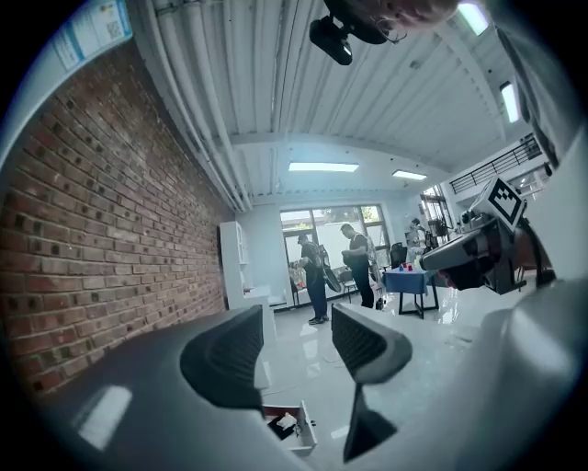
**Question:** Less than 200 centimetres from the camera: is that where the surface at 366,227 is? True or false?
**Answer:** false

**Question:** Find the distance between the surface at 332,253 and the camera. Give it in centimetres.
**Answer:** 373.3

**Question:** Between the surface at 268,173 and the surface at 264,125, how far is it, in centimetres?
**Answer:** 107.6

